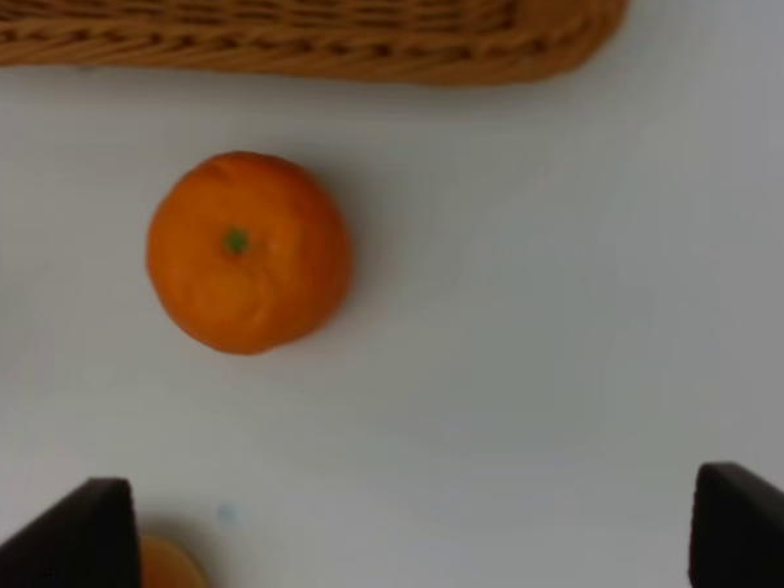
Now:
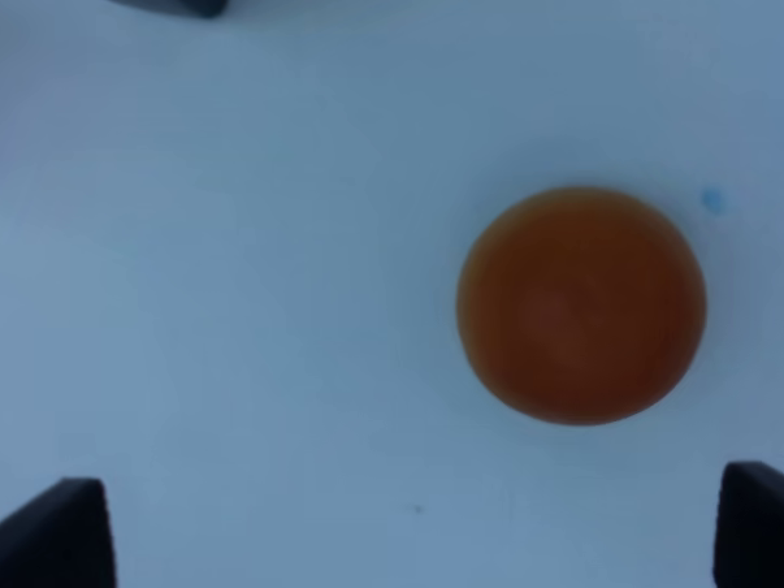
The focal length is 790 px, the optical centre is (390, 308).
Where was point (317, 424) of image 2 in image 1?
out of view
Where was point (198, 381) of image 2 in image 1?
out of view
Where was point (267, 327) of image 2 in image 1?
out of view
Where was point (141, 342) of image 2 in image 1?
out of view
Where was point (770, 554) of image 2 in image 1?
on the gripper
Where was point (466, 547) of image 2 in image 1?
out of view
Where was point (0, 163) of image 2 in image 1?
out of view
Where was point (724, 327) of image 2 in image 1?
[259, 566]
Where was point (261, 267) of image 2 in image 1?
out of view
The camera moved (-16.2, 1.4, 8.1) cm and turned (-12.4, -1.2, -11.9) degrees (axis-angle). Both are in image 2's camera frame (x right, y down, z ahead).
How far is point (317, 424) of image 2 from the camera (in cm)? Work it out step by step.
In image 1: out of view, so can't triangulate
Depth by eye ≈ 26.1 cm
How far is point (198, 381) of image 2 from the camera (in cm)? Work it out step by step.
In image 1: out of view, so can't triangulate
Depth by eye ≈ 26.3 cm
